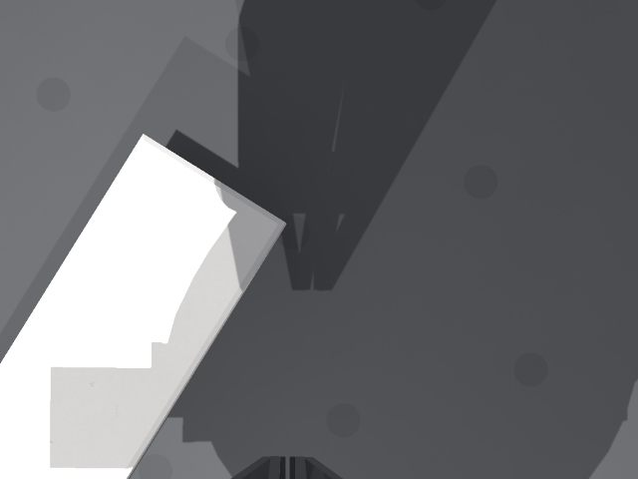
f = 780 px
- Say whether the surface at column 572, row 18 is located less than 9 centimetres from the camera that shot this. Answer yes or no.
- no
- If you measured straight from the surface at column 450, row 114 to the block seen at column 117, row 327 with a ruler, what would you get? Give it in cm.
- 10.0 centimetres
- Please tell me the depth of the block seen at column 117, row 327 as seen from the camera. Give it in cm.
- 16.2 centimetres
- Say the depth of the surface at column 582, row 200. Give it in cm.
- 20.3 centimetres
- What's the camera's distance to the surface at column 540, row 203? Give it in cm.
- 20.3 centimetres
